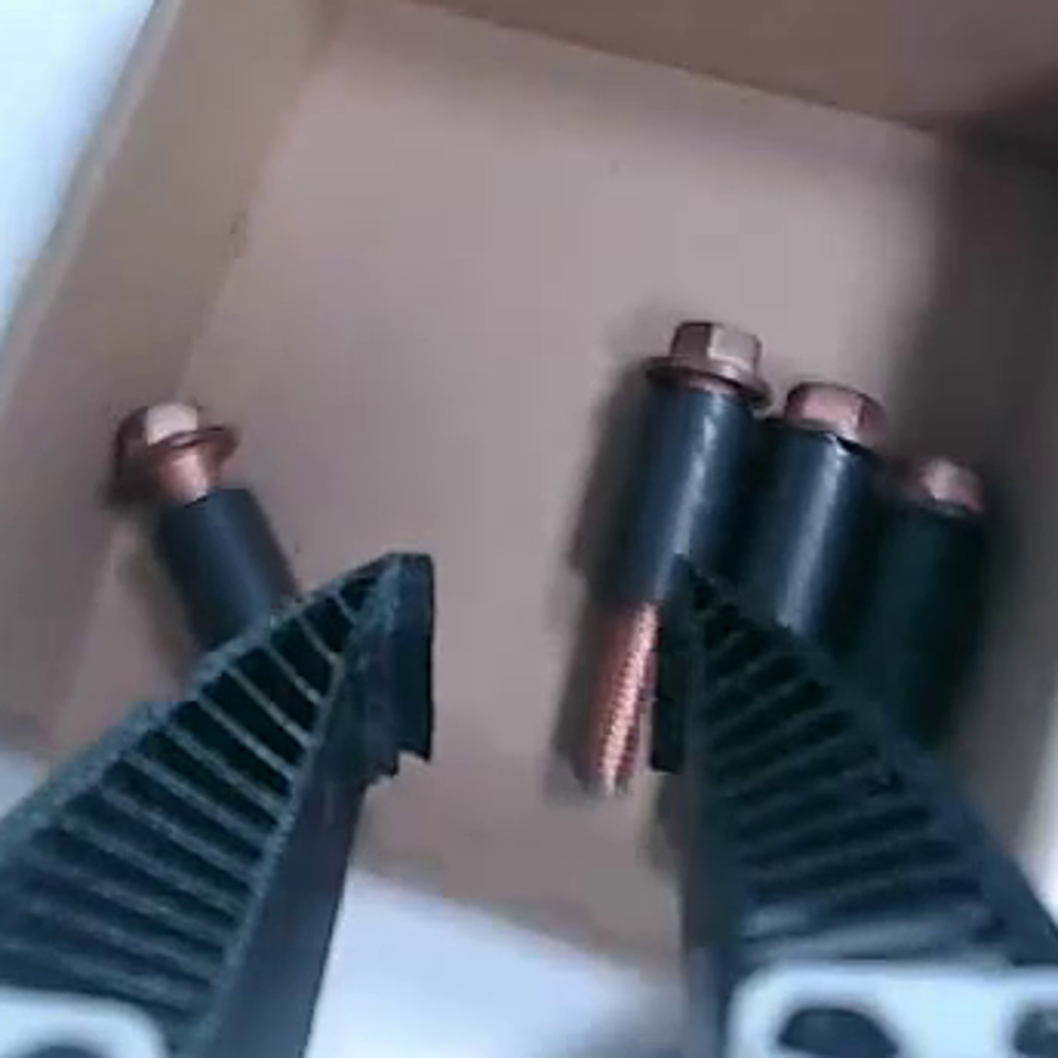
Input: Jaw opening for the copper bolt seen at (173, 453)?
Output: 1.9 cm
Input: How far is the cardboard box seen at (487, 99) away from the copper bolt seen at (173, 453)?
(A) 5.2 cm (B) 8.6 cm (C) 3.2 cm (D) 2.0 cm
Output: B
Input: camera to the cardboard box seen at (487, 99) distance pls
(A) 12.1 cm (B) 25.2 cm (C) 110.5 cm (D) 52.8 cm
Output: B
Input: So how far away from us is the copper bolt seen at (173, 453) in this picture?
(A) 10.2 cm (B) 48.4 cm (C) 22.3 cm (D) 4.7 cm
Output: C
